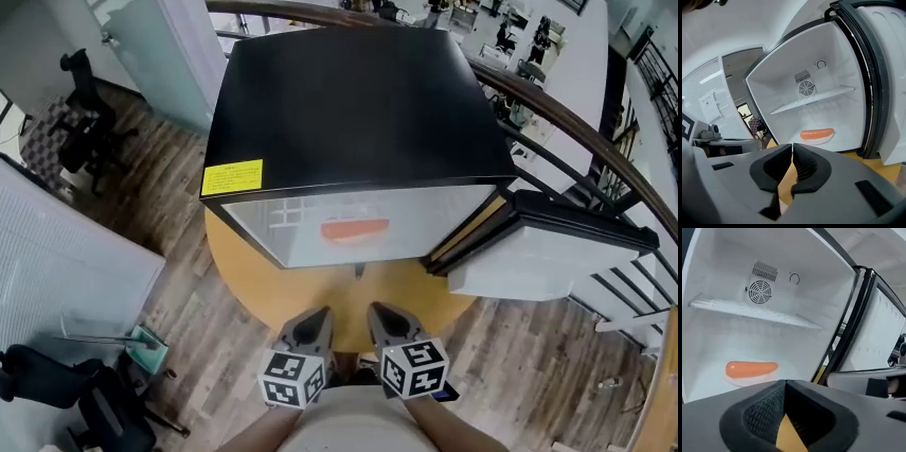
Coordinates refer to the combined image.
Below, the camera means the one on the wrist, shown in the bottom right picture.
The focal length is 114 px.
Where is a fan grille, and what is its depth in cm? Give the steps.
Location: (759, 293)
Opposite edges: (756, 280), (763, 303)
Size in the image = √((763 - 756)² + (303 - 280)²) = 24 px
Physical size ≈ 8.4 cm
Distance from the camera = focal length · physical size / size in the image = 114 · 8.4 / 24 = 39.9 cm
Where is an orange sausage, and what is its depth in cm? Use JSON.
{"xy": [750, 369], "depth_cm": 32.0}
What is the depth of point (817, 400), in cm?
6.7
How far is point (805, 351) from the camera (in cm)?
41.3
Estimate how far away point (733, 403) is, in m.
0.062
